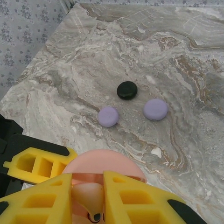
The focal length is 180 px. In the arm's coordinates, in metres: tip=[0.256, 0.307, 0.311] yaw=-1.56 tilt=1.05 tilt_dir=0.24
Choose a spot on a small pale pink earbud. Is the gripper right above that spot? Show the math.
Small pale pink earbud: at (94, 203)
Where the gripper would land: (87, 181)
Error right in the picture ≈ 0.003 m
Error up in the picture ≈ -0.010 m
Picture right, in the arm's axes = (cos(yaw), sin(yaw)) = (cos(-1.56), sin(-1.56)) = (0.011, -1.000)
Picture up, in the arm's axes = (-sin(yaw), cos(yaw)) = (1.000, 0.011)
Move = error right × picture right + error up × picture up = 0.003 × (0.011, -1.000) + (-0.010) × (1.000, 0.011) = (-0.010, -0.003) m
New position = tip + move = (0.256, 0.307) + (-0.010, -0.003) = (0.246, 0.304) m
Length of the move = √((-0.010)² + (-0.003)²) = 0.010 m
Lined up (within 0.02 m)? 0.010 < 0.02, so yes
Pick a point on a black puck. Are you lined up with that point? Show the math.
Black puck: at (127, 90)
Where the gripper would land: (87, 181)
Error right in the picture ≈ 0.000 m
Error up in the picture ≈ 0.254 m
Picture right, in the arm's axes = (cos(yaw), sin(yaw)) = (cos(-1.56), sin(-1.56)) = (0.011, -1.000)
Picture up, in the arm's axes = (-sin(yaw), cos(yaw)) = (1.000, 0.011)
Move = error right × picture right + error up × picture up = 0.000 × (0.011, -1.000) + 0.254 × (1.000, 0.011) = (0.254, 0.003) m
New position = tip + move = (0.256, 0.307) + (0.254, 0.003) = (0.510, 0.310) m
Length of the move = √(0.254² + 0.003²) = 0.254 m
Lined up (within 0.02 m)? 0.254 ≥ 0.02, so no
